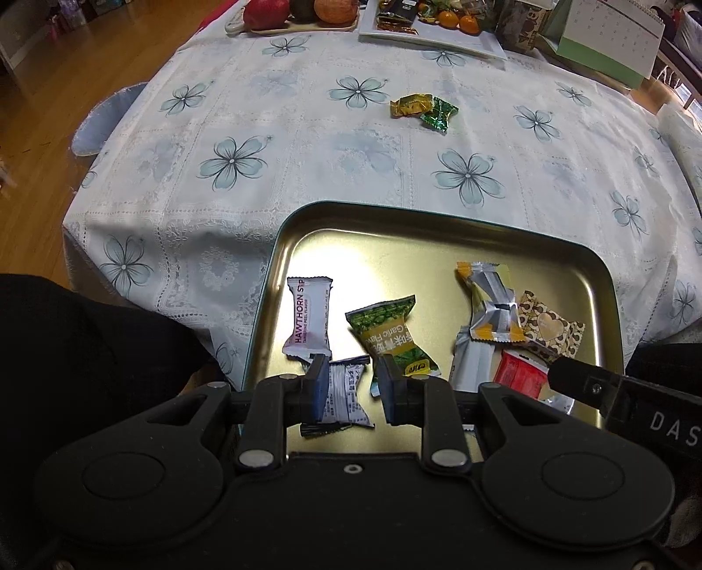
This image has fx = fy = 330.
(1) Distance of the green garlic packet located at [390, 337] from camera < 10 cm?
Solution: nope
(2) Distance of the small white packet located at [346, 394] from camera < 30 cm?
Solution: yep
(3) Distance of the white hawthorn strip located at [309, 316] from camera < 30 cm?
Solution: yep
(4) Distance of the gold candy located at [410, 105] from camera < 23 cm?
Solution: nope
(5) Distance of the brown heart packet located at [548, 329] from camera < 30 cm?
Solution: yep
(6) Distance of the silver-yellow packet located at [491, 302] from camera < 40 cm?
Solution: yep
